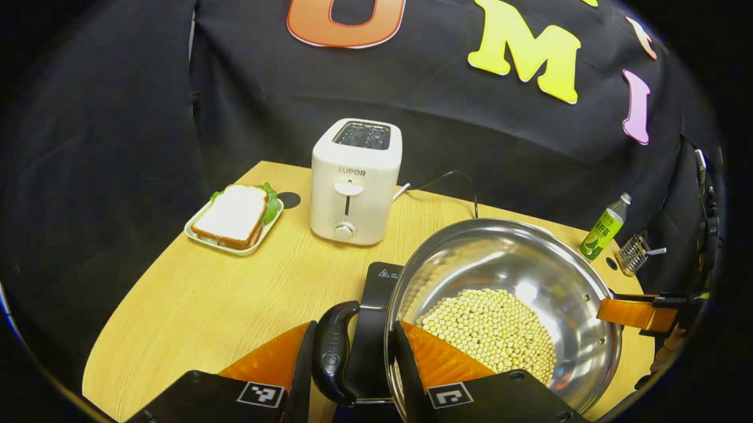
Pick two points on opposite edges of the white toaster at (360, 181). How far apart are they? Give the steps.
Physical size ≈ 10.9 cm
Edge pixels: (312, 173), (394, 187)
Apparent size = √((394 − 312)² + (187 − 173)²) = 83 px
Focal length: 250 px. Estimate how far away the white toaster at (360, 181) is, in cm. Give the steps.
Depth = focal length × physical size / apparent size = 250 × 10.9 / 83 = 32.8 cm
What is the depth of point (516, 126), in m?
0.509
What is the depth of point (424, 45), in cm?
41.6
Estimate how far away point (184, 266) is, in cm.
28.1
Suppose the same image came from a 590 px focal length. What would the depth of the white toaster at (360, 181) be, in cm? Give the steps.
Depth = focal length × physical size / apparent size = 590 × 10.9 / 83 = 77.5 cm
